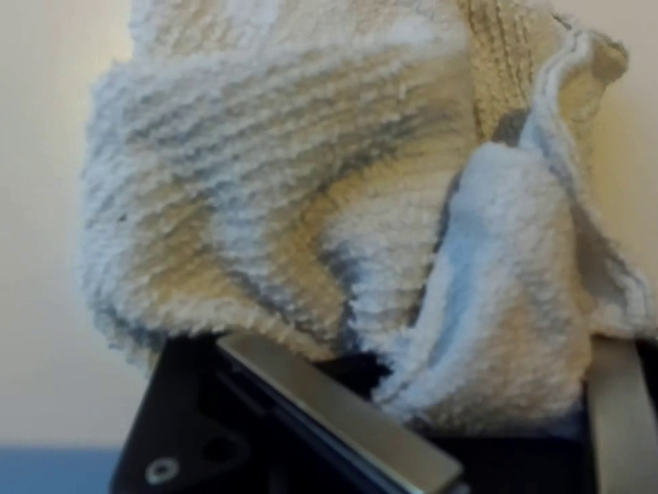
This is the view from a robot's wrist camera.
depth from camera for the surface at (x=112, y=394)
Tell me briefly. The camera is 0.126 meters from the surface at (x=112, y=394).
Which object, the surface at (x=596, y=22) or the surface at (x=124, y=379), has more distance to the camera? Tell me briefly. The surface at (x=596, y=22), it's more distant.
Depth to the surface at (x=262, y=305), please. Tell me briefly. Estimated at 0.111 meters.
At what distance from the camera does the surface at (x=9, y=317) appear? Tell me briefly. The depth is 0.121 meters.
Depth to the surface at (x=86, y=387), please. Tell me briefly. It's 0.125 meters away.
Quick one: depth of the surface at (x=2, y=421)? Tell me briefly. Looks like 0.120 meters.
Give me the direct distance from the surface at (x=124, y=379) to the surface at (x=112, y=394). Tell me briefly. Just about 0.004 meters.
